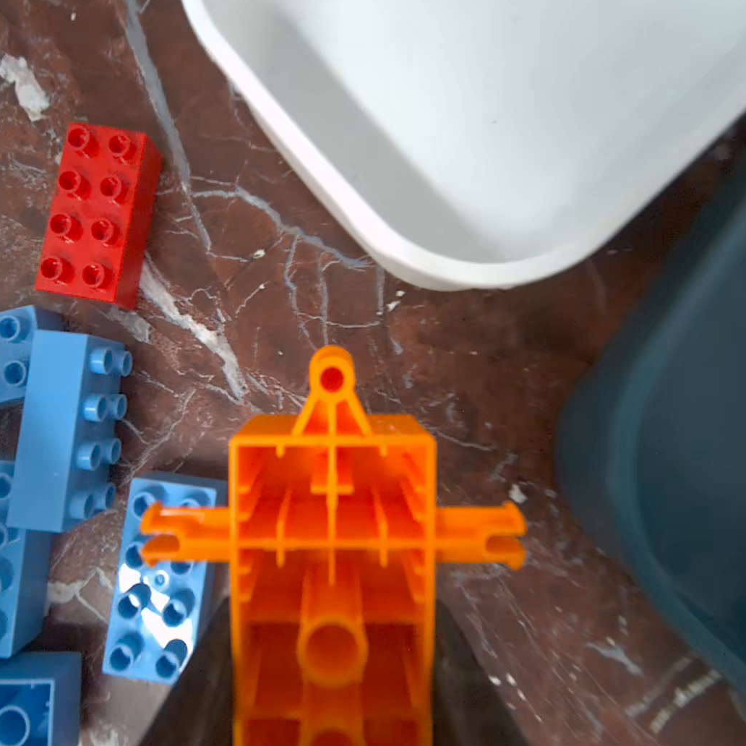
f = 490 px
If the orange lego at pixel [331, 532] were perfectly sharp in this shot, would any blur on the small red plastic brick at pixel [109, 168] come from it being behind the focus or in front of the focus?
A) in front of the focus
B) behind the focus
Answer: B) behind the focus
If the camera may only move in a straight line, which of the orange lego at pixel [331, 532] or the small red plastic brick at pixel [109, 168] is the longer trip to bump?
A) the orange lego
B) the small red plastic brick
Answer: B) the small red plastic brick
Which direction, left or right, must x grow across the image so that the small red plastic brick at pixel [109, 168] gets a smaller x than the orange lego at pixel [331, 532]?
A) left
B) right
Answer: B) right
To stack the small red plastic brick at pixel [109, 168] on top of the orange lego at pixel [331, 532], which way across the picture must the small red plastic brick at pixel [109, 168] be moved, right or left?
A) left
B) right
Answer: B) right
